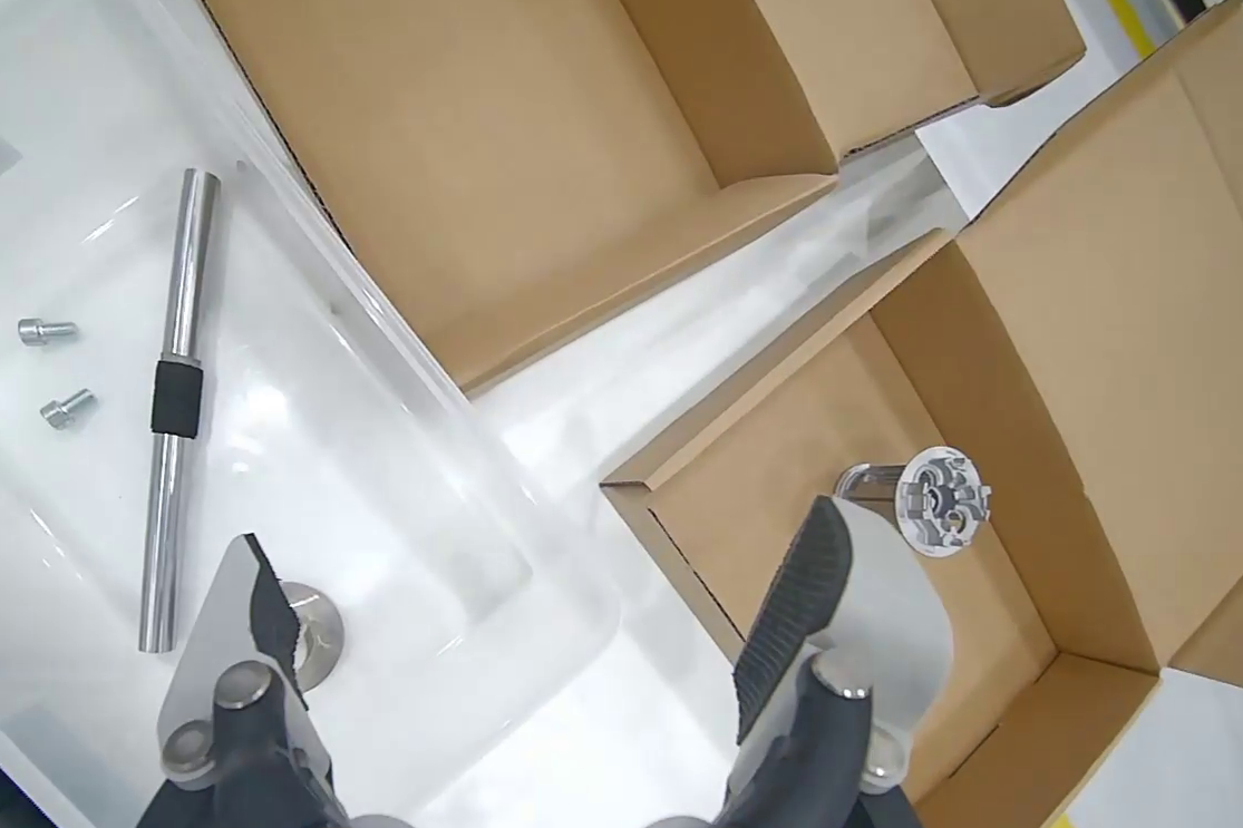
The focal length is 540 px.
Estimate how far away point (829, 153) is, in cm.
24.7
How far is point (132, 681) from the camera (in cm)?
25.7
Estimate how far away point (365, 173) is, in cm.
27.4
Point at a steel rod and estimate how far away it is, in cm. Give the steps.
Pixel: (170, 419)
Endpoints: (153, 652), (197, 170)
Span in the image = √((197 - 153)² + (652 - 170)²) = 484 px
Real span ≈ 23.0 cm
Depth = focal length · real span / span in the image = 540 · 23.0 / 484 = 25.7 cm
